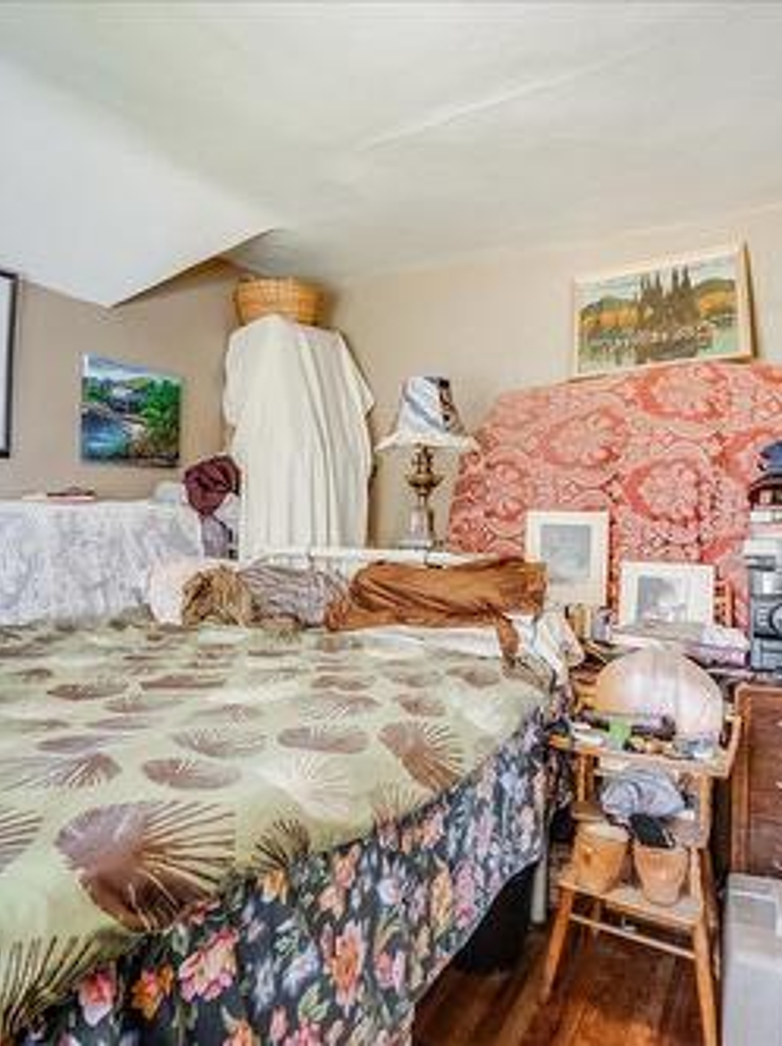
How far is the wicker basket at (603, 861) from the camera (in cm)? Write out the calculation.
Edges: (599, 820), (599, 893)
Real size ≈ 17.8 cm
Size in the image = 893 - 820 = 73 px
Focal length ≈ 670 px
Distance from the camera = focal length · real size / size in the image = 670 · 17.8 / 73 = 163.4 cm
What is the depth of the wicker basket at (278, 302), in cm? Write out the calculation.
Edges: (233, 299), (323, 300)
Real size ≈ 39.6 cm
Size in the image = √((323 - 233)² + (300 - 299)²) = 90 px
Distance from the camera = focal length · real size / size in the image = 670 · 39.6 / 90 = 294.8 cm
